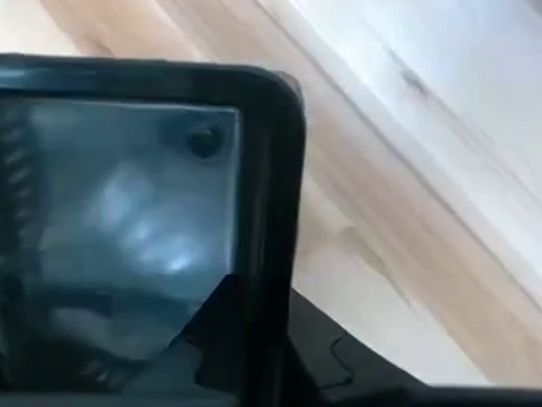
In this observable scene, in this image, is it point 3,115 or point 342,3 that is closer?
point 3,115

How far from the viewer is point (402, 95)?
0.731 feet

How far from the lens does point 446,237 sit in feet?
0.728

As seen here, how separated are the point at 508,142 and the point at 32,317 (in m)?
0.230

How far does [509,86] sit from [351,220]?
0.084 metres

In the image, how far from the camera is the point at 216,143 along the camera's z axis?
20.4cm

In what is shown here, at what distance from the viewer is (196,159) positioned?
20.6 centimetres

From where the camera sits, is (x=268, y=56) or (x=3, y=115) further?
(x=268, y=56)

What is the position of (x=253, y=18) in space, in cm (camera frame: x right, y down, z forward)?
(-0.9, -8.6, 22.9)

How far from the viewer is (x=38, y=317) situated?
0.225 meters

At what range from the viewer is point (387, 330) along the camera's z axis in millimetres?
224

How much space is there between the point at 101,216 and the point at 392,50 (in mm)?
149

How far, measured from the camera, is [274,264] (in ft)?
0.261

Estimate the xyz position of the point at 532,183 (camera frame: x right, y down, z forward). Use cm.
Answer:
(10.6, -0.8, 21.9)

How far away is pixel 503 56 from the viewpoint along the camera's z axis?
0.219 meters

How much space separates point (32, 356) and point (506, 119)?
24.4 cm

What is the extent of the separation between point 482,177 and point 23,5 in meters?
0.239

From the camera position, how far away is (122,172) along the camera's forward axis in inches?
8.21

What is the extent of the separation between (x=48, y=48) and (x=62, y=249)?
0.106 m

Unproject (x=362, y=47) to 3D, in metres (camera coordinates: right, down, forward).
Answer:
(0.039, -0.069, 0.224)
